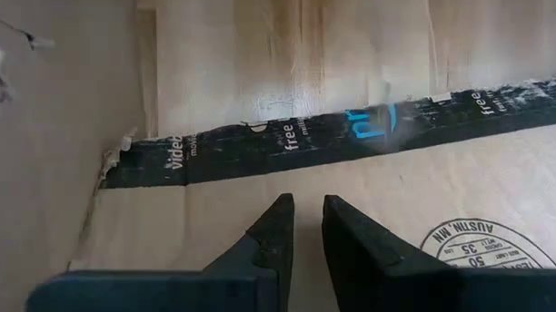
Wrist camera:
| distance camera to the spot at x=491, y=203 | 0.118 m |
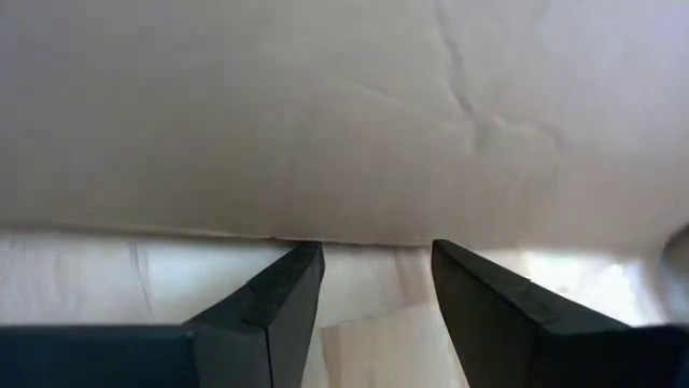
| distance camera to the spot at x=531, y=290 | 0.071 m |
